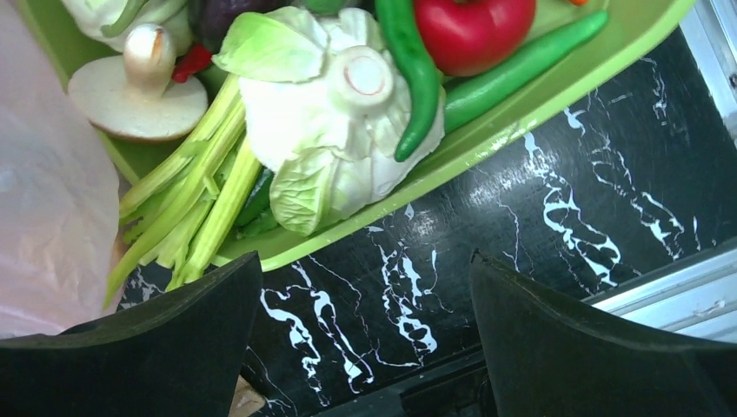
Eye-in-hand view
Would you need to add to the lime-green plastic tray @ (643,19)'s x-coordinate to reach the centre's x? Format: JSON
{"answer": "no"}
Suppose the image is mirrored across its horizontal midline. Is the lime-green plastic tray @ (643,19) then right or left of centre? Format: JSON
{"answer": "right"}
